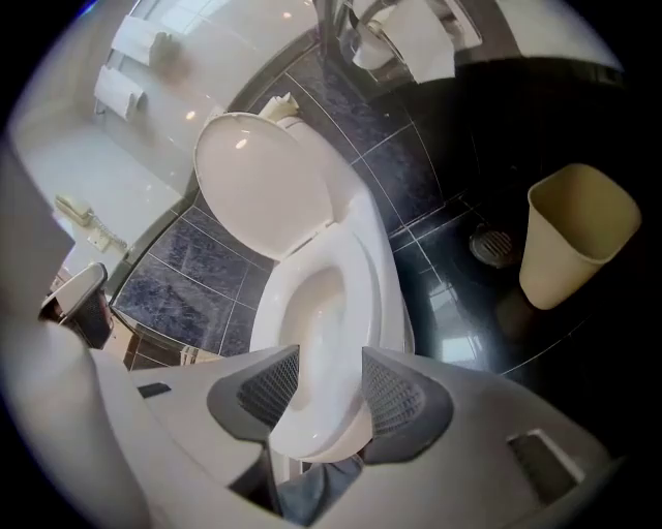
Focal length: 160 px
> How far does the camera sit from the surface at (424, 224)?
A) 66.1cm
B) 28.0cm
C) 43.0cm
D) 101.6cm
A
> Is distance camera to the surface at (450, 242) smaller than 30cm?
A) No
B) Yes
A
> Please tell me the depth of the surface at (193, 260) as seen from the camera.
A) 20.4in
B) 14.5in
A
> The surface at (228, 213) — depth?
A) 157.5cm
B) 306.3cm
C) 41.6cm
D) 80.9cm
C
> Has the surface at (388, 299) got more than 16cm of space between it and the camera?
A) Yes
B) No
A
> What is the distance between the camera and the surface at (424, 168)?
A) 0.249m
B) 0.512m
B
